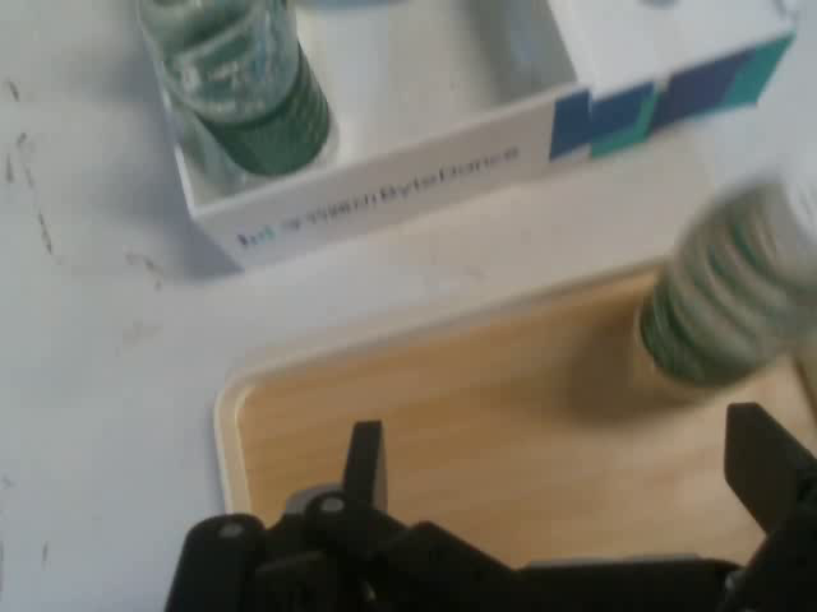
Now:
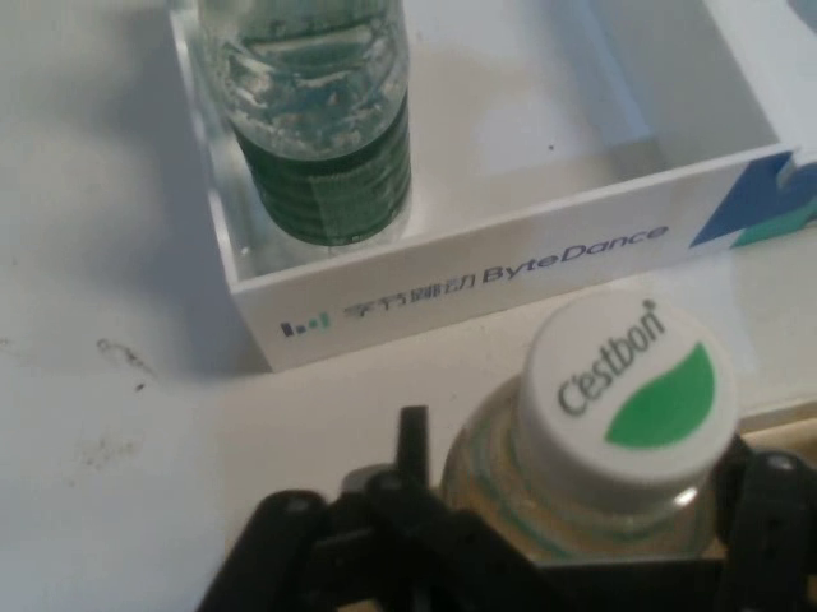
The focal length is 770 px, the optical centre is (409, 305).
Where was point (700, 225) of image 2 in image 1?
[546, 144]
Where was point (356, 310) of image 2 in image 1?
[291, 224]
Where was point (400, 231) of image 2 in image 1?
[332, 156]
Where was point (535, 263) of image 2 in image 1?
[419, 182]
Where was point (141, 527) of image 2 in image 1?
[161, 380]
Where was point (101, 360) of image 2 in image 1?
[127, 268]
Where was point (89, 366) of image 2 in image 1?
[119, 272]
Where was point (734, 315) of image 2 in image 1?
[589, 210]
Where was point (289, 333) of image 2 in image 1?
[245, 242]
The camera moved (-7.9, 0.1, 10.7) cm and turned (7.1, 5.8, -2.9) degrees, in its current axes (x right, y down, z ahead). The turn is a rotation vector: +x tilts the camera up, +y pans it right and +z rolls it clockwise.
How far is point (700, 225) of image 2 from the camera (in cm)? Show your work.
In image 1: (546, 144)
Lens distortion: small
With the camera's turn undone = (546, 144) rotated by (-7.1, -5.8, 2.9) degrees = (470, 248)
Shift in x = 470 - 700 = -230 px
Pixels from centre = 470 - 409 = 61 px
Depth = (focal length * move right - pixels from centre * move ahead) / shift = (770 * (-7.9) - 61 * 10.7) / (-230) = (-6083 - 652.7) / (-230) = -6735.7 / (-230) = 29.3 cm
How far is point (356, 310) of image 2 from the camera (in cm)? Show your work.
In image 1: (291, 224)
Lens distortion: small
With the camera's turn undone = (291, 224) rotated by (-7.1, -5.8, 2.9) degrees = (212, 311)
Shift in x = 212 - 356 = -144 px
Pixels from centre = 212 - 409 = -197 px
Depth = (focal length * move right - pixels from centre * move ahead) / shift = (770 * (-7.9) - (-197) * 10.7) / (-144) = (-6083 - (-2107.9)) / (-144) = -3975.1 / (-144) = 27.6 cm
